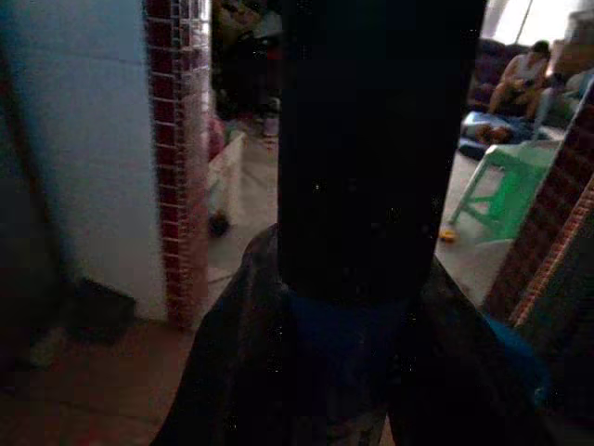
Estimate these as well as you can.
Of the pair the spot at pixel (316, 330) and the spot at pixel (485, 303), the one farther out is the spot at pixel (485, 303).
The spot at pixel (92, 349) is at a depth of 99.3 cm.
The estimated distance from the spot at pixel (41, 168) to the spot at pixel (169, 260) is 37.3 cm.
From the lens, the spot at pixel (41, 168) is about 91.2 cm away.
Between the spot at pixel (334, 328) and the spot at pixel (179, 79), the greater distance from the camera belongs to the spot at pixel (179, 79).
In camera coordinates, the spot at pixel (169, 260) has a depth of 97.1 cm.
